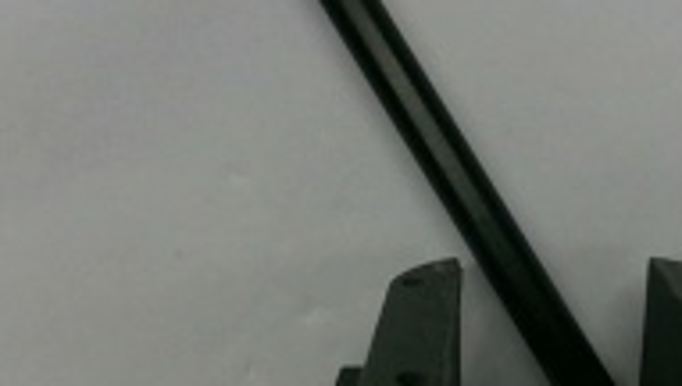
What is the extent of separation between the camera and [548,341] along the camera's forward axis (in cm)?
10.4

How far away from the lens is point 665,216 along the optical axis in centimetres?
10.4

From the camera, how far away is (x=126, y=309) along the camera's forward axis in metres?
0.119

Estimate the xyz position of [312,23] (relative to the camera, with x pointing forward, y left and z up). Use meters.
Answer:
(0.117, 0.003, 0.024)

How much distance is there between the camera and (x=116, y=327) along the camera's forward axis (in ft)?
0.390

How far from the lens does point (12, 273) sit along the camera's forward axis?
12.3 cm

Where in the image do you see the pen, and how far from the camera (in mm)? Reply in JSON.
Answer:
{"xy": [451, 166], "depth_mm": 110}

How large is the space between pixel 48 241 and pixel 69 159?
12 millimetres

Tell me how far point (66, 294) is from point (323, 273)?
38mm

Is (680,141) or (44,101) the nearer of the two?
(680,141)

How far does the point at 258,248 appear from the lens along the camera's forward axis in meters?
0.116

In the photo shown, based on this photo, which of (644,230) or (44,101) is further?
(44,101)

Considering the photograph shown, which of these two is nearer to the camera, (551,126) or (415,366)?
(415,366)

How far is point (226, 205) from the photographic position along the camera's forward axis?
0.385 ft

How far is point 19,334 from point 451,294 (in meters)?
0.070

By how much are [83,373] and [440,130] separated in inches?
2.47

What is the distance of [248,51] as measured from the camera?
0.390 feet

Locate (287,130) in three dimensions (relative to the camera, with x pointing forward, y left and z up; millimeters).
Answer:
(117, 7, 9)
